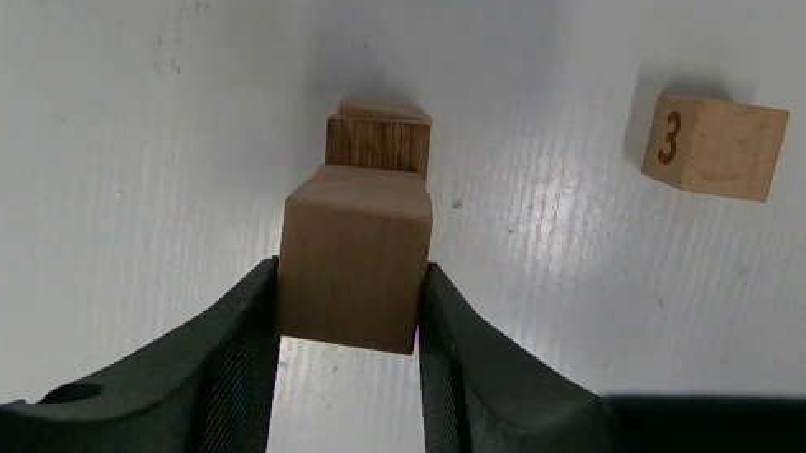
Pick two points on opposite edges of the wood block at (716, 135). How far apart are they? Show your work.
Physical span ≈ 2.9 cm
Opposite edges: (707, 193), (722, 101)
Apparent span = √((722 − 707)² + (193 − 101)²) = 93 px
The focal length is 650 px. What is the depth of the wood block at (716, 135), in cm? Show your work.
Depth = focal length × physical span / apparent span = 650 × 2.9 / 93 = 20.3 cm
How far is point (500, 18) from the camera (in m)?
0.221
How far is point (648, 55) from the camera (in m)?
0.223
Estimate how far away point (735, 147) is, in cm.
20.1
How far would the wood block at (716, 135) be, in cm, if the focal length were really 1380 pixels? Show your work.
Depth = focal length × physical span / apparent span = 1380 × 2.9 / 93 = 43.0 cm
